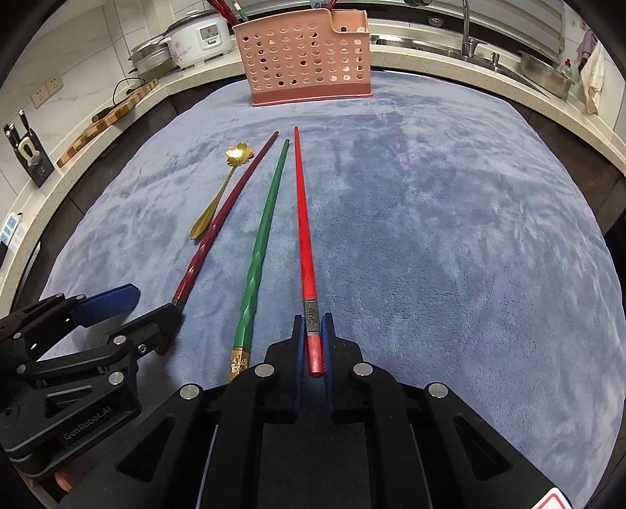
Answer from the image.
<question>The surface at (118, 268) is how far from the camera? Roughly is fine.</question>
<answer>16 cm, roughly.</answer>
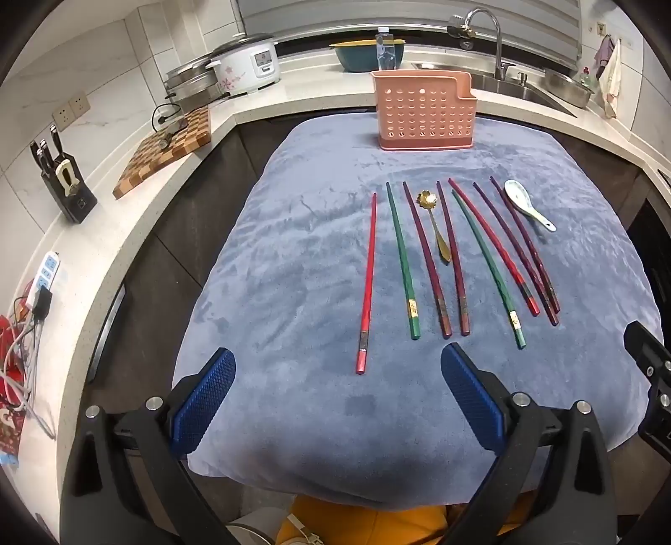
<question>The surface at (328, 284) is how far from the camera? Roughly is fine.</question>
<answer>27 cm, roughly.</answer>
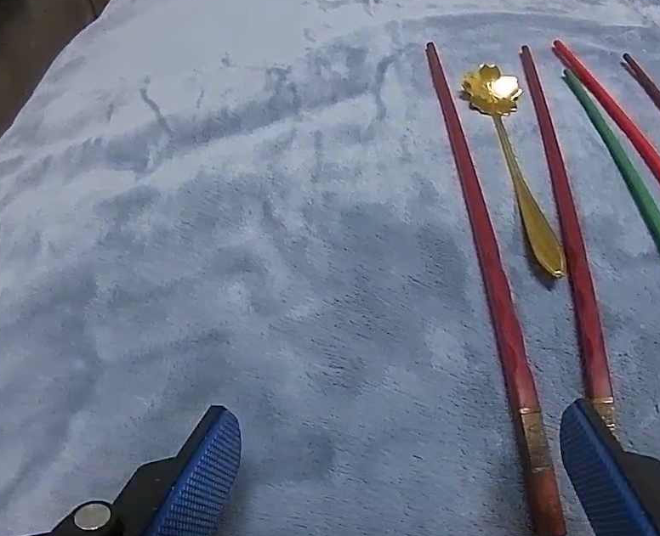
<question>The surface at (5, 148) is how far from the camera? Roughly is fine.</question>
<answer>26 cm, roughly.</answer>
